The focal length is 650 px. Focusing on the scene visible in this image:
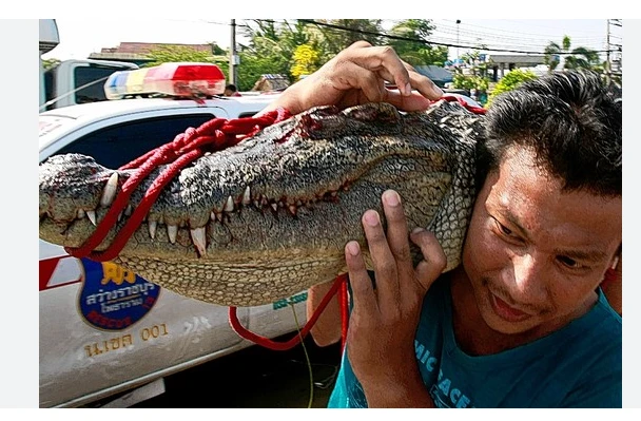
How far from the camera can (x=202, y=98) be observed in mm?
2168

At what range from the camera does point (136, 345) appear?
190 cm

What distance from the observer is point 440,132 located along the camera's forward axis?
0.88 meters

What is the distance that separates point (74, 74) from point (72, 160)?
69.3 inches

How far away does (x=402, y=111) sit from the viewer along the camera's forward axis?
0.90 meters

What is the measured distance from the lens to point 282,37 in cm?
175

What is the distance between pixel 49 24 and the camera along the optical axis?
1.27m

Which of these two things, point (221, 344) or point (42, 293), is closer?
point (42, 293)

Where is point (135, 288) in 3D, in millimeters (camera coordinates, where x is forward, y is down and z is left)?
(1818, 218, 518)

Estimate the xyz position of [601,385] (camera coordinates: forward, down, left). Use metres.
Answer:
(0.87, 0.23, -0.37)

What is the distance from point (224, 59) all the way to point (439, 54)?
2.26 feet

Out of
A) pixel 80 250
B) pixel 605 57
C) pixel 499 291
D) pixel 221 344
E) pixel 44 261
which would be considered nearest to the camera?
pixel 80 250

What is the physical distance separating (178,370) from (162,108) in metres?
0.82

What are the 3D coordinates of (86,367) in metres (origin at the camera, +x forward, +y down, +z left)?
(1.82, 0.44, 0.65)

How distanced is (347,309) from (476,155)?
1.04 ft

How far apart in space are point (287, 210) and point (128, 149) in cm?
120

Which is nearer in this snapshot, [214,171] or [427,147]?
[214,171]

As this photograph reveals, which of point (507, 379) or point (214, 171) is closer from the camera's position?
point (214, 171)

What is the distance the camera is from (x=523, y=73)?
4.45ft

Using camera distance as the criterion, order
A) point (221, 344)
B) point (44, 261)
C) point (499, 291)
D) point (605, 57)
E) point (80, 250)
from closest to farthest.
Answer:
point (80, 250) < point (499, 291) < point (605, 57) < point (44, 261) < point (221, 344)

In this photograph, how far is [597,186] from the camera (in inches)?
29.4

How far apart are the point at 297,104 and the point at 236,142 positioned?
0.55 feet

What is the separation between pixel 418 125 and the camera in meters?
0.88
